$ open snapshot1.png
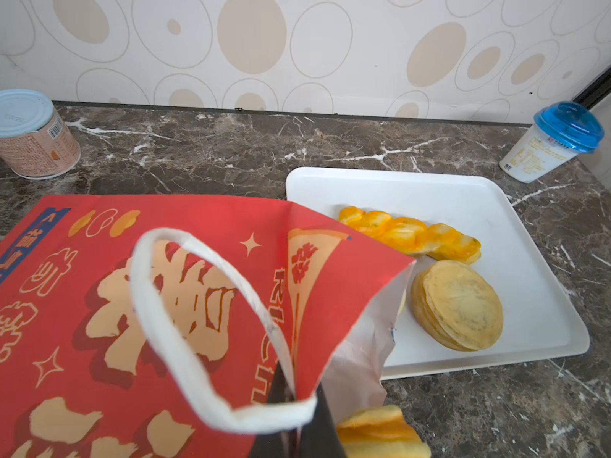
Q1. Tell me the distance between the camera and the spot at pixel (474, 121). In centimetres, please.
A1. 58.5 centimeters

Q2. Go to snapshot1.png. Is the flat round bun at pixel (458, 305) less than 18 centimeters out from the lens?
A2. No

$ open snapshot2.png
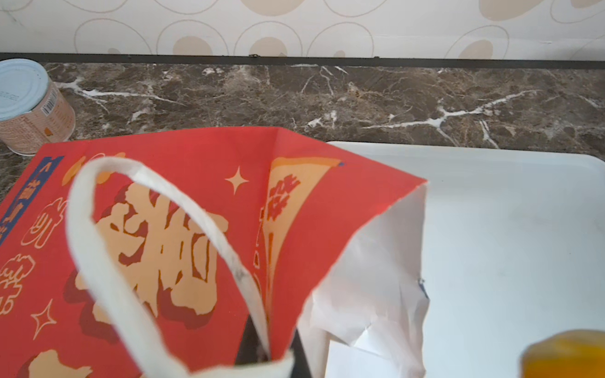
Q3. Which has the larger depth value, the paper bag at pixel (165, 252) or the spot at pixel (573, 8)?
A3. The spot at pixel (573, 8)

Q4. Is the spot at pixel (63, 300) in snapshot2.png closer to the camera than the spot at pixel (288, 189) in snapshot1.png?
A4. Yes

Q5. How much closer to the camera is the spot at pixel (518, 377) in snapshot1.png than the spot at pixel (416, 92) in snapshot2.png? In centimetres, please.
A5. 12.9 centimeters

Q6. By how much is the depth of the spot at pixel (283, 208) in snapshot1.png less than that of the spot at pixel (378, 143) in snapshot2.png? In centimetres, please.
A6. 23.2 centimeters

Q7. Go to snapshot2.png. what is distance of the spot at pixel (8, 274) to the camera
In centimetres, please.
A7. 16.5 centimeters

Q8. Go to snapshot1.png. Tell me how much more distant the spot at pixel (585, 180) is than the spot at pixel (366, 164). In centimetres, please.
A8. 11.4 centimeters

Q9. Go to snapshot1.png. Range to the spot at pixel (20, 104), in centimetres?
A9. 27.5 centimeters

